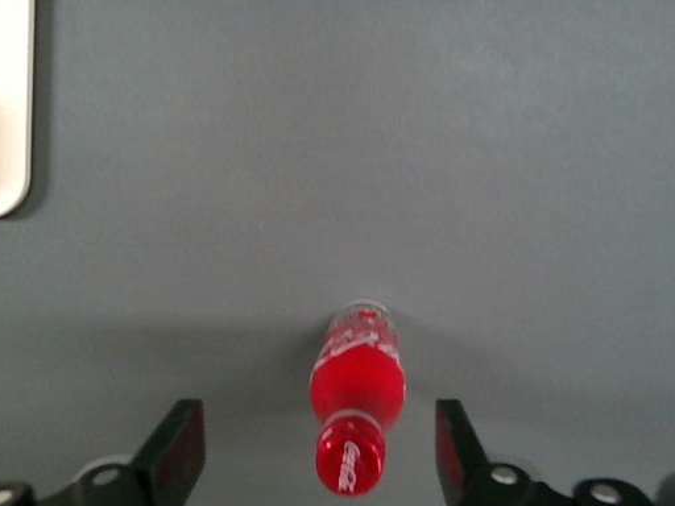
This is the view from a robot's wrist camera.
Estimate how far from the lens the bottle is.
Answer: roughly 23.9 centimetres
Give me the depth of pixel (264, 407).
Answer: roughly 39.2 centimetres
